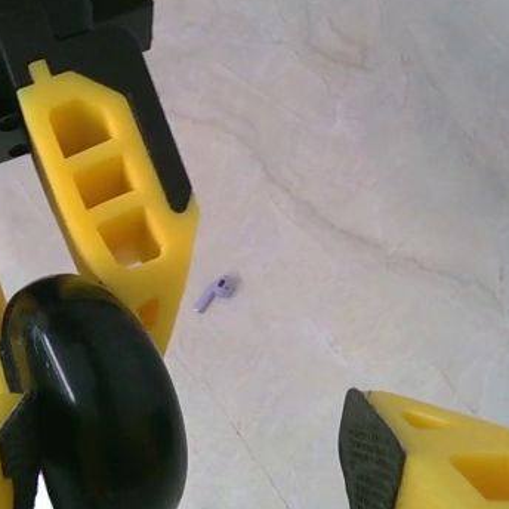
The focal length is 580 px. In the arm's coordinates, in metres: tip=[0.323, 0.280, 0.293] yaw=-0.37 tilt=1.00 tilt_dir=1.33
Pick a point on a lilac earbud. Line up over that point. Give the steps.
Lilac earbud: pixel (224, 287)
Where the gripper would land: (191, 424)
Error right in the picture: about -0.031 m (measured parallel to the ground, though from here the point appears right of the landing spot)
Error up in the picture: about 0.134 m
Picture right, in the arm's axes = (cos(yaw), sin(yaw)) = (cos(-0.37), sin(-0.37)) = (0.932, -0.362)
Picture up, in the arm's axes = (-sin(yaw), cos(yaw)) = (0.362, 0.932)
Move = error right * picture right + error up * picture up = -0.031 * (0.932, -0.362) + 0.134 * (0.362, 0.932) = (0.020, 0.136) m
Target = tip + move = (0.323, 0.280) + (0.020, 0.136) = (0.343, 0.416) m
Distance to move = sqrt(0.020^2 + 0.136^2) = 0.137 m
Lined up to begin with (within 0.02 m)? 0.137 >= 0.02, so no
